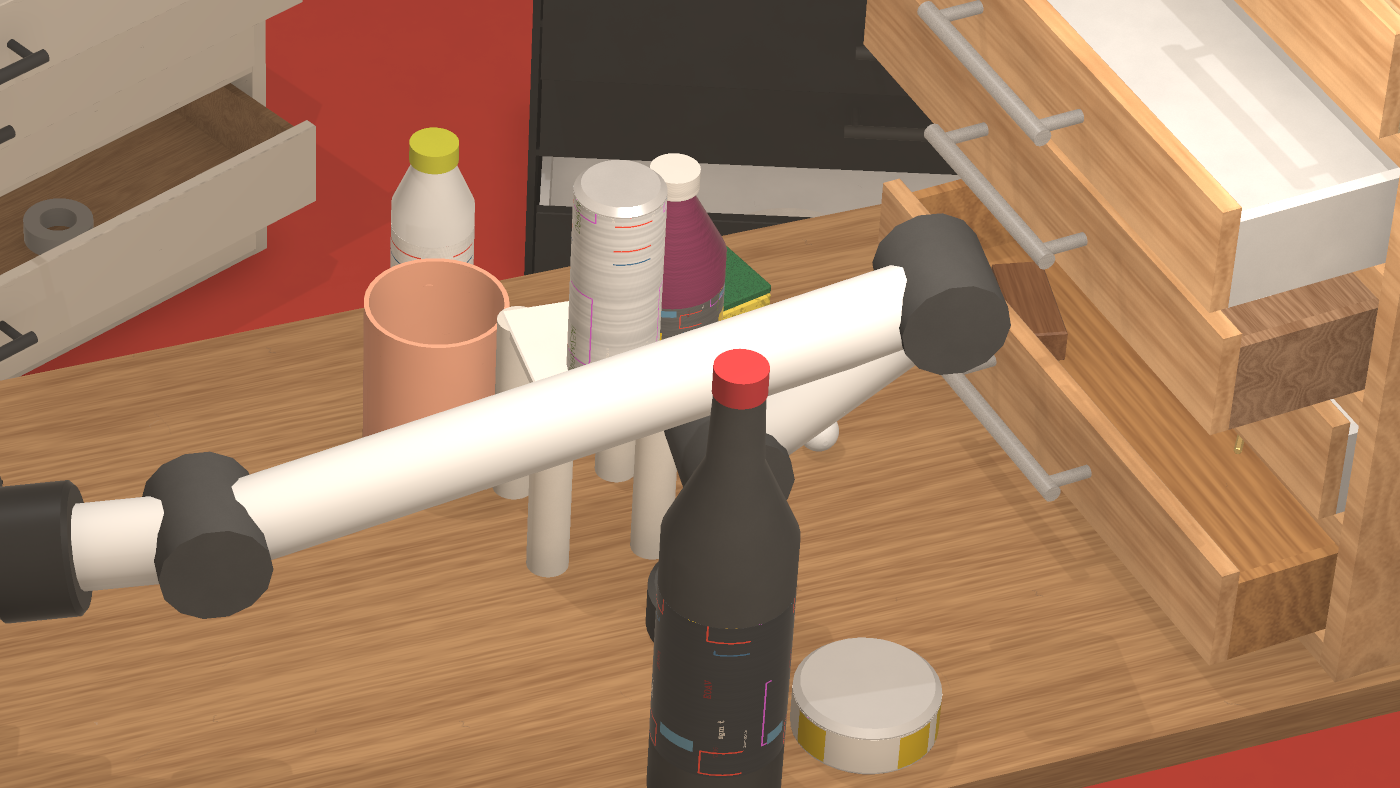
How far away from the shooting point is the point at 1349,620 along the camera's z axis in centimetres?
299.5

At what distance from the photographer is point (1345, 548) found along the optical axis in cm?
297.2

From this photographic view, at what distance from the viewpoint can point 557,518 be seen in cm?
303.6

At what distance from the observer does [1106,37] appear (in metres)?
3.016

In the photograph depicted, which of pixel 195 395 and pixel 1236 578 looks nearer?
pixel 1236 578

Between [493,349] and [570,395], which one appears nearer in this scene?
[570,395]

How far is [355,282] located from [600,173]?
1677 millimetres

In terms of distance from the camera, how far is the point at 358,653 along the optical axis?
9.854 feet

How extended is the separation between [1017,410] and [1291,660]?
0.237 metres

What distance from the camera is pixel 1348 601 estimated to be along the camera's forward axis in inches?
117.50

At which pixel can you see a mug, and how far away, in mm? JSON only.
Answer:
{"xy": [428, 340], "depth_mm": 3150}

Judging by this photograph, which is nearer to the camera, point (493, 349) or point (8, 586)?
point (8, 586)

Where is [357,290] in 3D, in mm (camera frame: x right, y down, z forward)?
(-301, -91, 4584)

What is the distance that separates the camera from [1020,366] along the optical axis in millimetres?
3126

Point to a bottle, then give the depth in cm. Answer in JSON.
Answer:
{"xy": [725, 602], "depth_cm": 279.7}

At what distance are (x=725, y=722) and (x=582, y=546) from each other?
10.41 inches

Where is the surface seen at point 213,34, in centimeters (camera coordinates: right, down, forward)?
(-40.3, -29.8, 431.4)

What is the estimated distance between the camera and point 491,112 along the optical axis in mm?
4801

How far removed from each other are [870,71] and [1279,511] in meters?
1.304
